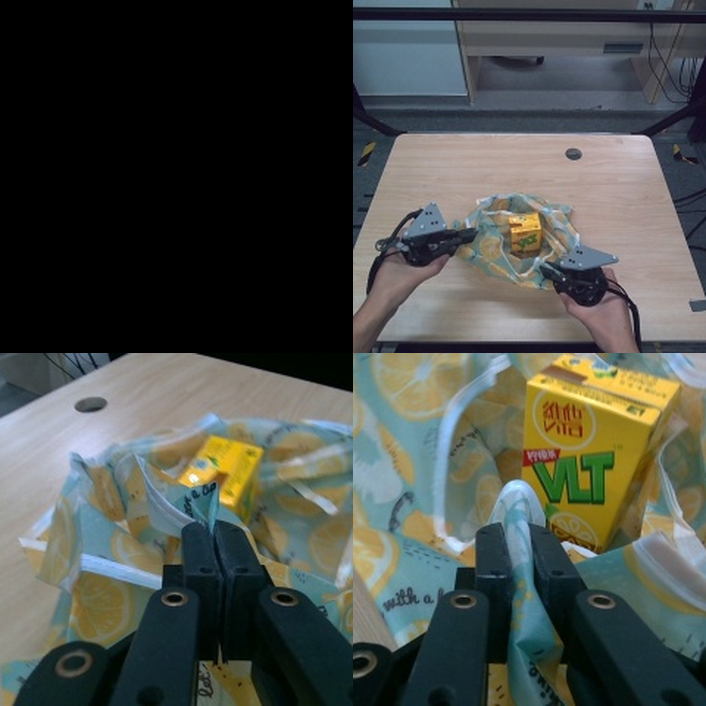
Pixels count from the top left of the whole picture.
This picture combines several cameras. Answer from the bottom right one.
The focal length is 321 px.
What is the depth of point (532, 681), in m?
0.075
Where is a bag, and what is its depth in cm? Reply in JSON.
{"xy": [394, 500], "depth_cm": 21.1}
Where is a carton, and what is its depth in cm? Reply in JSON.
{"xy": [586, 449], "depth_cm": 16.0}
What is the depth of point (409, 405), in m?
0.202
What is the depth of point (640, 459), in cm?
14.7
